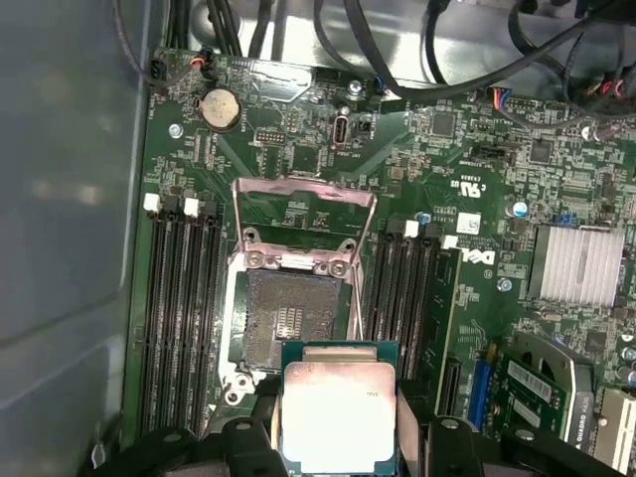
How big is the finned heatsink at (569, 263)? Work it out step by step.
Real span ≈ 4.8 cm
Opposite edges: (534, 260), (618, 268)
Apparent span = √((618 − 534)² + (268 − 260)²) = 84 px
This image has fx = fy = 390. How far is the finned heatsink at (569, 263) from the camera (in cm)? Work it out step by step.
Distance from the camera = focal length × real span / apparent span = 390 × 4.8 / 84 = 22.3 cm
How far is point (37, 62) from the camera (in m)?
0.130
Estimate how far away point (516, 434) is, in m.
0.101
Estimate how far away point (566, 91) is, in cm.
21.6
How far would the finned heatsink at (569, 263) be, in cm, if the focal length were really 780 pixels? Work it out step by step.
Distance from the camera = focal length × real span / apparent span = 780 × 4.8 / 84 = 44.6 cm
